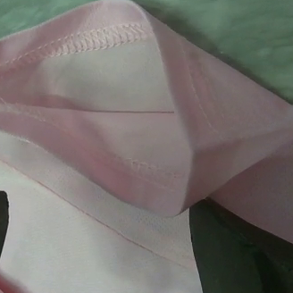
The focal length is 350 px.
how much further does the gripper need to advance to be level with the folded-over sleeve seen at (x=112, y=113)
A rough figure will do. 0.03m.
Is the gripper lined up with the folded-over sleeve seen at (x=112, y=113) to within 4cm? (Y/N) Y.
